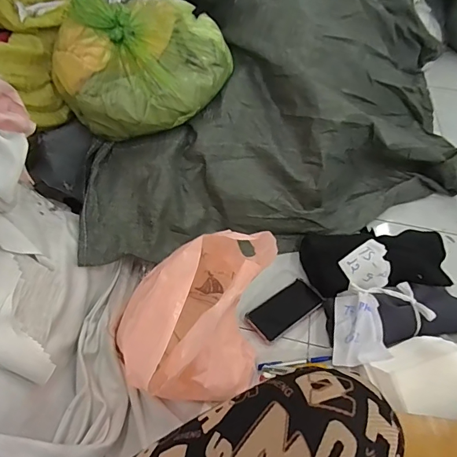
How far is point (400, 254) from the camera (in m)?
0.87
